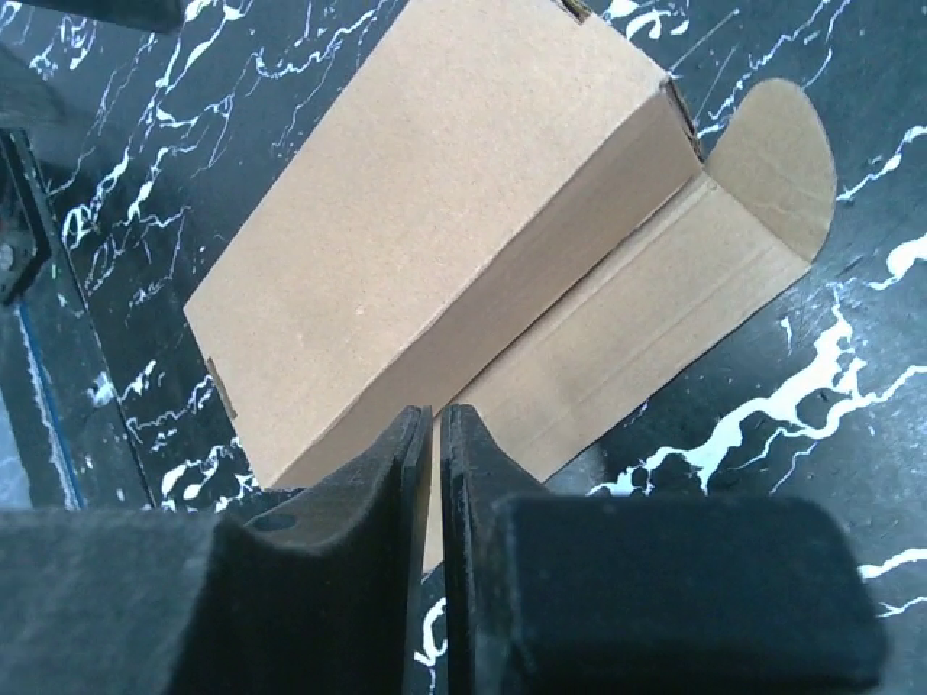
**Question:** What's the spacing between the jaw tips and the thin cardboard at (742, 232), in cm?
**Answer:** Roughly 11.6 cm

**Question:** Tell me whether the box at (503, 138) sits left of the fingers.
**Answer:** No

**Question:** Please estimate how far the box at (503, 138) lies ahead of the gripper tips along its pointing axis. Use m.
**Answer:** Roughly 0.067 m

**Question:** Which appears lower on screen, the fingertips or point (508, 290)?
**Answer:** The fingertips

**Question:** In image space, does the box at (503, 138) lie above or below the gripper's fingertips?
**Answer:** Above

